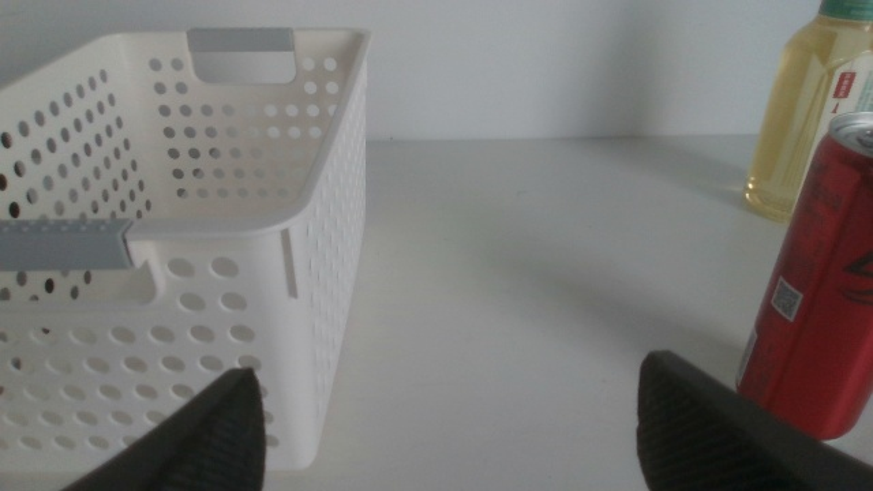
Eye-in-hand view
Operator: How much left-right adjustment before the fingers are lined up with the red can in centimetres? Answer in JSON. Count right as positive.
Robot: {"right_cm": 15.8}
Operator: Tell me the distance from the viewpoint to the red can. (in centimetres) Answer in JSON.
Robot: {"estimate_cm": 27.2}
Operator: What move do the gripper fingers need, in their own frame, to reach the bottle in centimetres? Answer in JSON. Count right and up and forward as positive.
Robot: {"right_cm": 26.0, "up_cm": 2.2, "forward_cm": 33.3}
